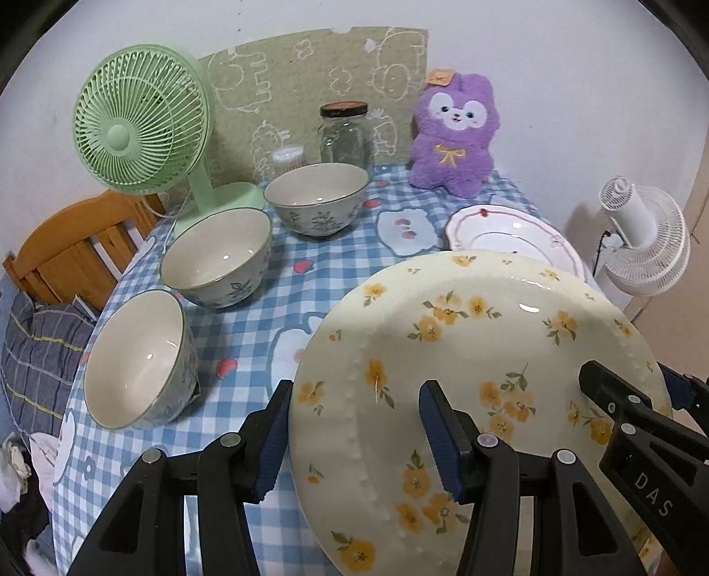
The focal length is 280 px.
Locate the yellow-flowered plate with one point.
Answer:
(483, 354)

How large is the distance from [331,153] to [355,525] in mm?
420

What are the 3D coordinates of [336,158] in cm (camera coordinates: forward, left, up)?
(38.8, 2.7, 19.3)

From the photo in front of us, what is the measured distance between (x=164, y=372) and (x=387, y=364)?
0.21 meters

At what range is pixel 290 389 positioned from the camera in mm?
109

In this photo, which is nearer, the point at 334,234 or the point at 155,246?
the point at 334,234

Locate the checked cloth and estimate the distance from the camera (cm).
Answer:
(281, 308), 27.6 cm

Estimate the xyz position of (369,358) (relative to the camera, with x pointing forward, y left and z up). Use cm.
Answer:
(12.1, -0.7, -3.1)

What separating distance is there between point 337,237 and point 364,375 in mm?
261

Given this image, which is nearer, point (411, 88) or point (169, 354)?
point (169, 354)

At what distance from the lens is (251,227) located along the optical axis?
28.9cm

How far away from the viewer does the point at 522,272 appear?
0.504 ft

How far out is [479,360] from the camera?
14.2 cm

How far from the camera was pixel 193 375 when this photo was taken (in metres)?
0.18

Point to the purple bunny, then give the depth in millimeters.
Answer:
[453, 134], 357 millimeters

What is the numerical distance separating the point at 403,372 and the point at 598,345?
0.400ft

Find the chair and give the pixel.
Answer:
(76,248)

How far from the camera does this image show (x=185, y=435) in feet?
0.61

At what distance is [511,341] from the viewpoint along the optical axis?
0.14m

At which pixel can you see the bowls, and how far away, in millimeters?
(217, 257), 296 millimeters

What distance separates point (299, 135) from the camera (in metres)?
0.45

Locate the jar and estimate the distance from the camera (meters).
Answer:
(344, 134), 0.368 meters

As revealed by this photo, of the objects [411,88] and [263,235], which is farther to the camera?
[411,88]
